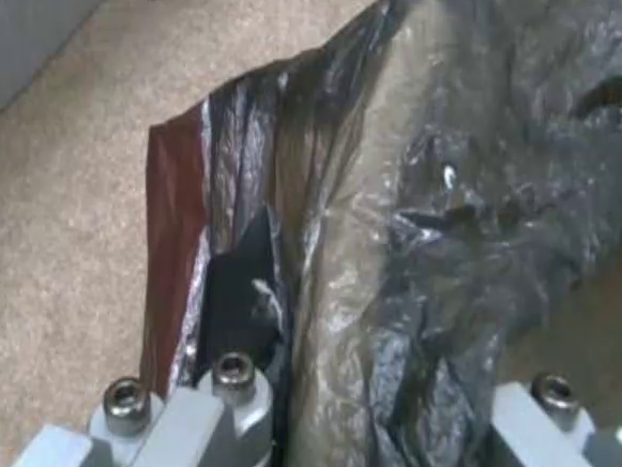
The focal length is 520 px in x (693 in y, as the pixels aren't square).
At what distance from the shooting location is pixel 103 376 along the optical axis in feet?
1.201

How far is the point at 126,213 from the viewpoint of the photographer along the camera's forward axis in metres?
0.424

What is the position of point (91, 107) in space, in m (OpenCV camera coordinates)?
(-0.198, -0.086, 0.455)

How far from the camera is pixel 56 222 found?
40.0 centimetres

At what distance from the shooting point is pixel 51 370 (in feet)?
1.163

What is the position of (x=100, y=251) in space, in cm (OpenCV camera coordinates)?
(-16.9, 1.0, 40.3)

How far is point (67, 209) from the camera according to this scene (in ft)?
1.339

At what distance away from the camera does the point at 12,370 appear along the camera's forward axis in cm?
34.5

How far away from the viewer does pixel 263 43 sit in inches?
21.90

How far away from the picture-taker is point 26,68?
16.54 inches

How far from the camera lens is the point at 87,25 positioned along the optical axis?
490 millimetres
